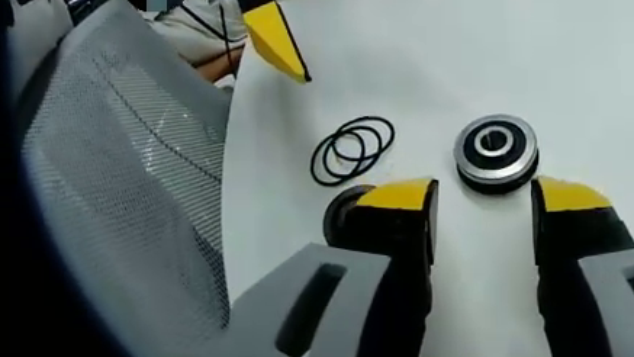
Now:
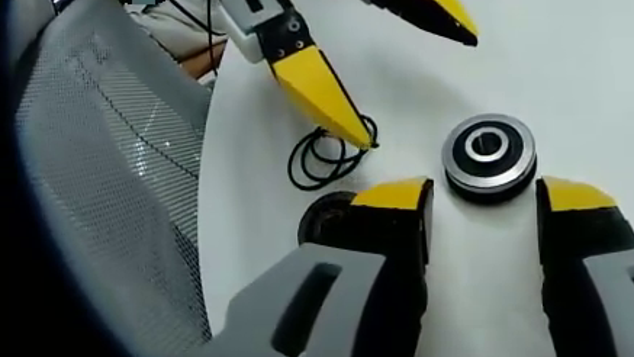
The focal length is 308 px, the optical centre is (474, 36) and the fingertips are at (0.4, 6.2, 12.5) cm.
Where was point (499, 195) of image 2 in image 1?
[505, 186]
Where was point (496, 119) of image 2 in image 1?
[502, 119]
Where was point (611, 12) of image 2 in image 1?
[611, 18]
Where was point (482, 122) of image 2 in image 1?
[489, 122]
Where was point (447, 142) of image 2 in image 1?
[458, 140]
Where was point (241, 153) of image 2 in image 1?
[264, 150]
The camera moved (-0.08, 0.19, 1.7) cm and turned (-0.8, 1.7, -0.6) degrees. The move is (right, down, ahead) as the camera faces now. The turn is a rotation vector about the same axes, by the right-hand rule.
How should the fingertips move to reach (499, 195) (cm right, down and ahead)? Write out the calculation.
In image 1: (505, 186)
Lens distortion: too large to triangulate
Estimated depth: about 11.9 cm
Right of the camera: about 1.0 cm
Down from the camera: about 6.8 cm
From the fingertips = (right, down, depth) - fingertips = (1.0, 6.8, 11.9) - (0.4, 6.2, 12.5) = (0.6, 0.6, -0.6) cm
Is that point where the fingertips would close? yes
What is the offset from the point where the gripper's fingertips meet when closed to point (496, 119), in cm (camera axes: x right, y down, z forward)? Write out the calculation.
In image 1: (502, 119)
Lens distortion: small
Corrected for the turn = (502, 119) rotated by (0.8, -1.7, 0.6) degrees = (492, 114)
Shift in y = 114 - 119 = -5 px, too small to triangulate
Estimated depth: about 14.2 cm
Right of the camera = (x - centre x) * depth / focal length = (496 - 474) * 14.2 / 308 = 1.0 cm
Down from the camera = (y - centre y) * depth / focal length = (119 - 36) * 14.2 / 308 = 3.8 cm
From the fingertips = (right, down, depth) - fingertips = (1.0, 3.8, 14.2) - (0.4, 6.2, 12.5) = (0.6, -2.4, 1.7) cm
Is that point where the fingertips would close? no
